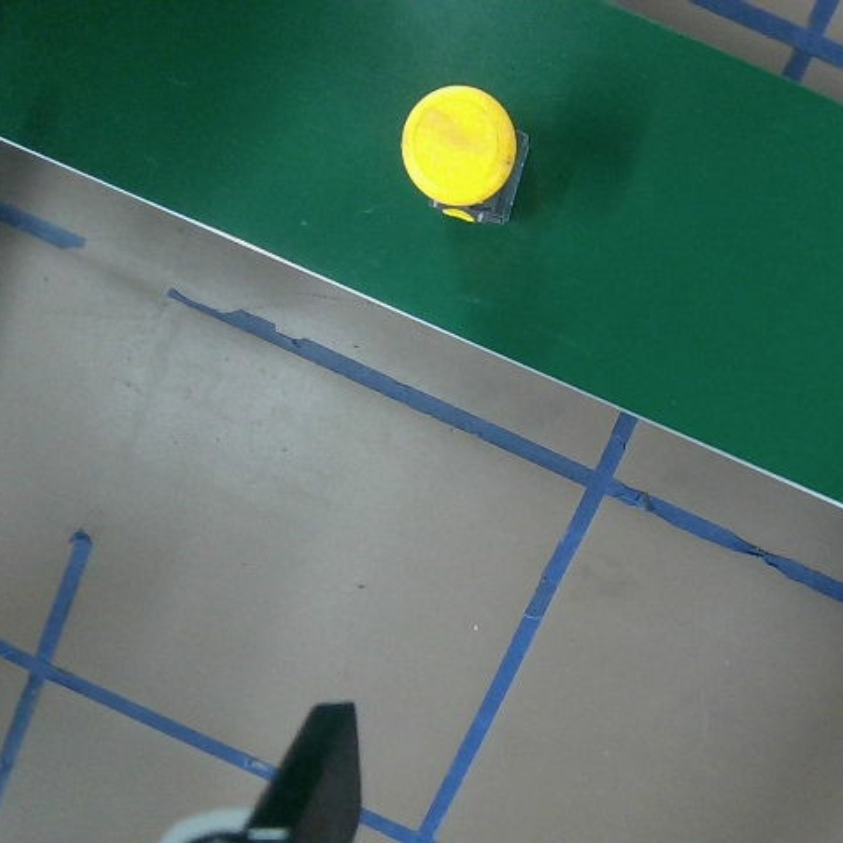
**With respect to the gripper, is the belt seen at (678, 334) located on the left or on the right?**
Right.

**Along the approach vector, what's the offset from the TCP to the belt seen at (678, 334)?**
Around 0.197 meters.

